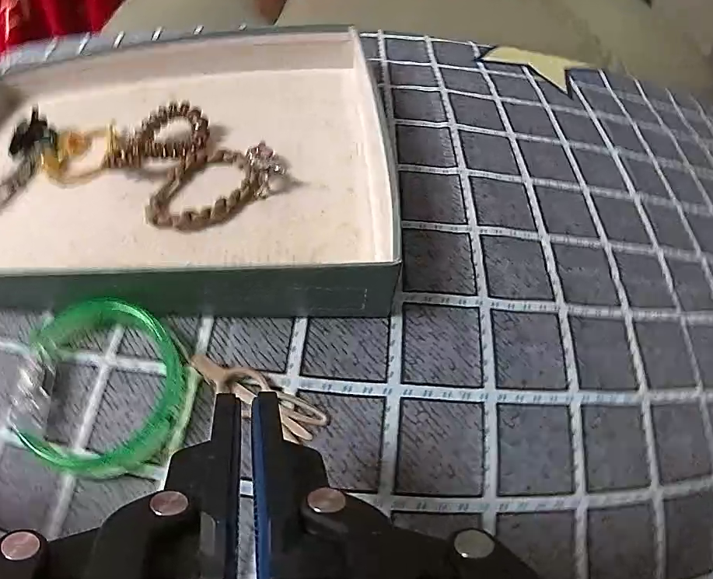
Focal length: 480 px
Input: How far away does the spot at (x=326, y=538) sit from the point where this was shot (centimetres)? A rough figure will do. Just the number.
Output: 7
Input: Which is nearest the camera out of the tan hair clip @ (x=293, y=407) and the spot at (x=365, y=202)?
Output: tan hair clip @ (x=293, y=407)
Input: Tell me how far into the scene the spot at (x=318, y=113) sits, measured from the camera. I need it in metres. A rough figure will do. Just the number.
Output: 0.28
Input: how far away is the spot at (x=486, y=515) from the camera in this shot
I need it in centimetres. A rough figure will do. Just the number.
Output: 15
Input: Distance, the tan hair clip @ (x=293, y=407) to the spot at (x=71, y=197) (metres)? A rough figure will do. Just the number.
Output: 0.17
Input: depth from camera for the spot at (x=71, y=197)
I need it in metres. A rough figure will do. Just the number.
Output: 0.23
